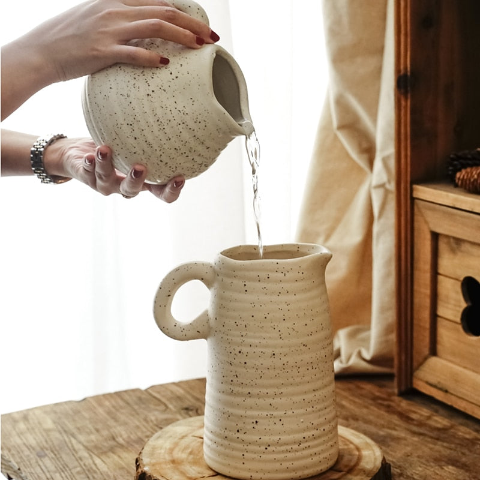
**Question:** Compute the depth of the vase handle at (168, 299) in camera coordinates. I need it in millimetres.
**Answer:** 1252

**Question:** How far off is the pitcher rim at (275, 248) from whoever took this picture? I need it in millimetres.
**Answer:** 1274

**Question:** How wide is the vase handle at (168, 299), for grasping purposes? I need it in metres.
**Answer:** 0.054

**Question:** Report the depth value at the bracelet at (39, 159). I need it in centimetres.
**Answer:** 150.7

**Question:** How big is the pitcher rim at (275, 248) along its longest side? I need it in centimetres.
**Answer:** 11.4

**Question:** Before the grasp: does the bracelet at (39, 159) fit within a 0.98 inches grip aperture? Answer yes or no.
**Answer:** no

